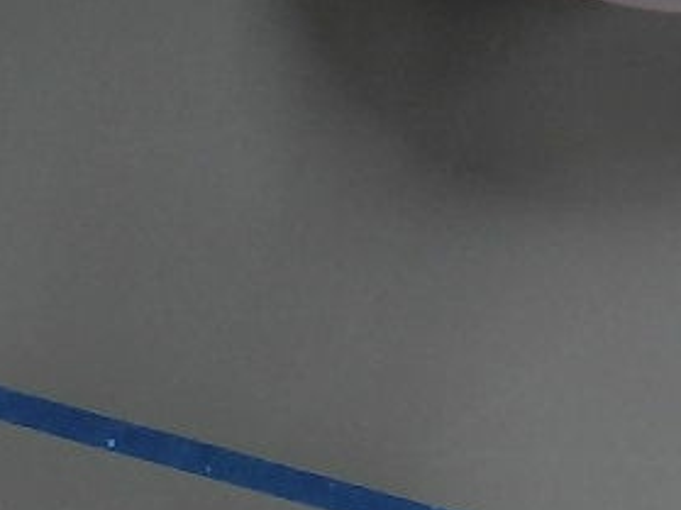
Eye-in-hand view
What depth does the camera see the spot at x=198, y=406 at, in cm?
34 centimeters
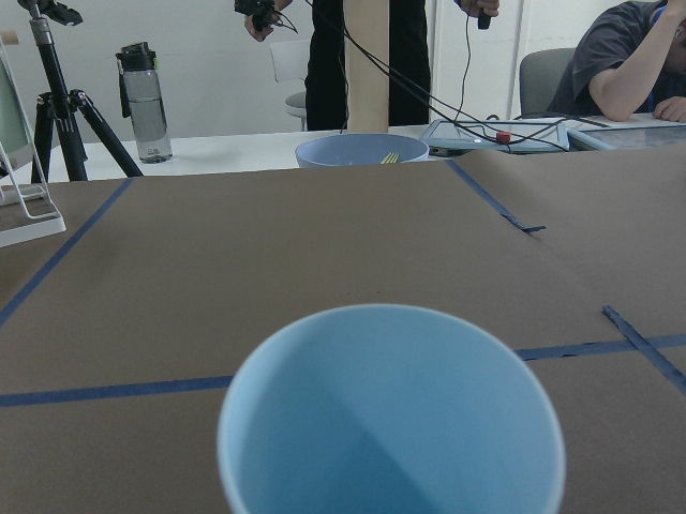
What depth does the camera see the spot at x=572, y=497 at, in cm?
21 centimeters
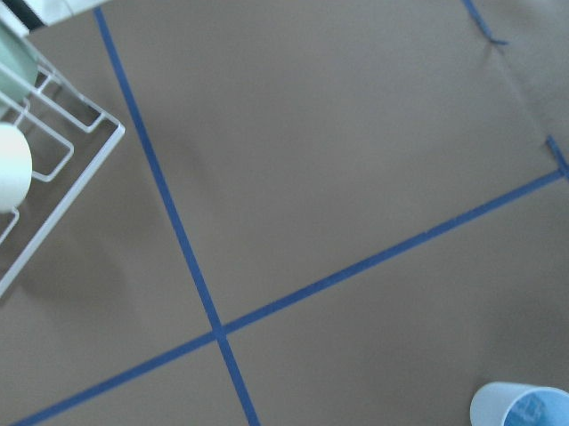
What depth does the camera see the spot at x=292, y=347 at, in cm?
41 centimeters
